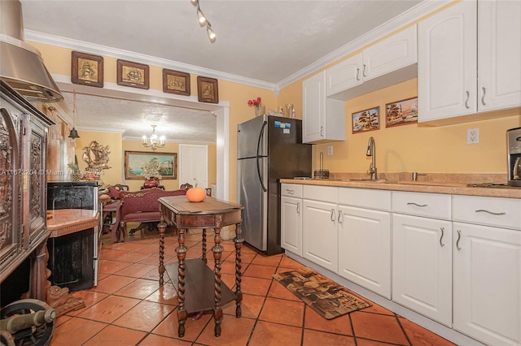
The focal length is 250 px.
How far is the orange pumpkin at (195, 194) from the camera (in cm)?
185.4
